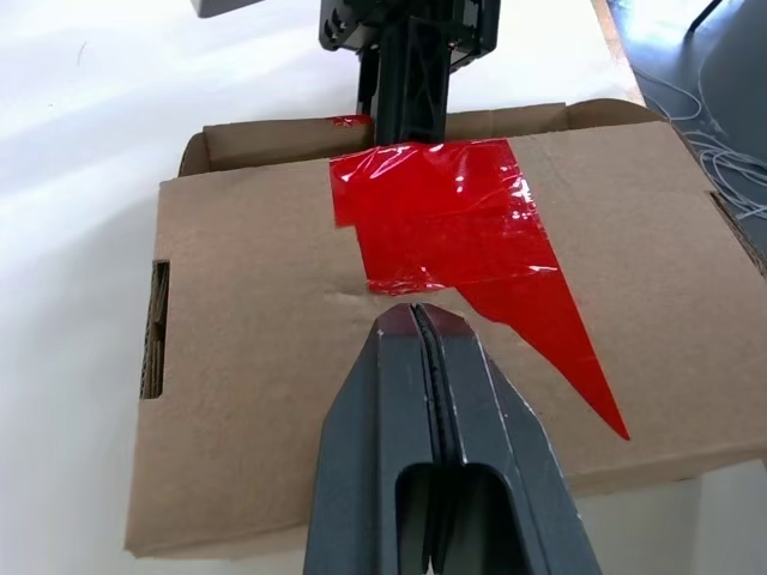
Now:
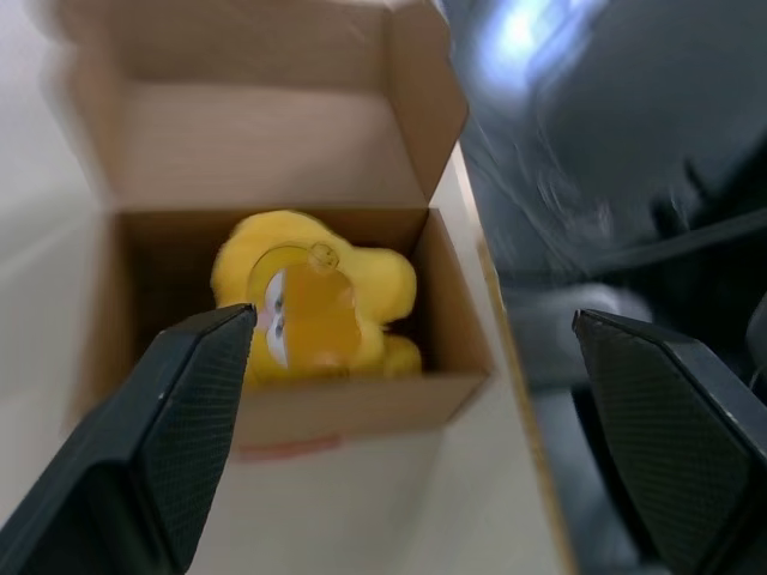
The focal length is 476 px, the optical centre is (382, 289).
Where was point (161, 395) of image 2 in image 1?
on the gripper
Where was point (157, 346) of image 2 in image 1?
on the gripper
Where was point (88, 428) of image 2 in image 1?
on the gripper
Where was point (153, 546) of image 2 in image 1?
on the gripper
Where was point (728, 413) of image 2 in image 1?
on the gripper
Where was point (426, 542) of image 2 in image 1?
out of view
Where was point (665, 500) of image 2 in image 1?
on the gripper
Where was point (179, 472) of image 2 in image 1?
on the gripper
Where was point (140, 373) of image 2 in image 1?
on the gripper
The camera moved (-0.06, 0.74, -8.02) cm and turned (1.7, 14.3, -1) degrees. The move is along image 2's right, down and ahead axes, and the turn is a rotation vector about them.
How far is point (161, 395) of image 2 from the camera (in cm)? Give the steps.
Match in image 1: it moves with the camera, so can't triangulate
Depth by eye ≈ 6.2 cm
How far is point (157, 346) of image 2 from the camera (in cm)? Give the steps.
Match in image 1: it moves with the camera, so can't triangulate
Depth by eye ≈ 7.3 cm
